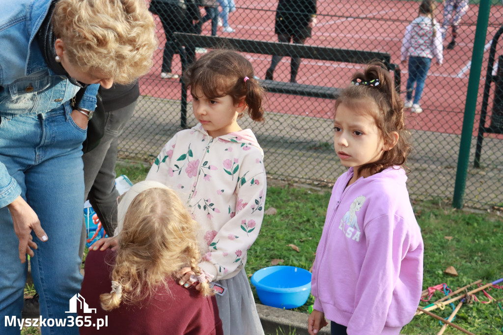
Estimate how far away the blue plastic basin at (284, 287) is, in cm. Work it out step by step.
Edge pixels: (250, 280), (311, 280)
True size ≈ 36.0 cm
Size in pixels = 311 - 250 = 61 px
Focal length ≈ 500 px
Depth = focal length · true size / size in pixels = 500 · 36.0 / 61 = 295.1 cm
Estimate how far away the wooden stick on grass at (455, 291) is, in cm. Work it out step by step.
Edge pixels: (433, 303), (481, 279)
True size ≈ 32.6 cm
Size in pixels = √((481 - 433)² + (303 - 279)²) = 54 px
Depth = focal length · true size / size in pixels = 500 · 32.6 / 54 = 301.9 cm
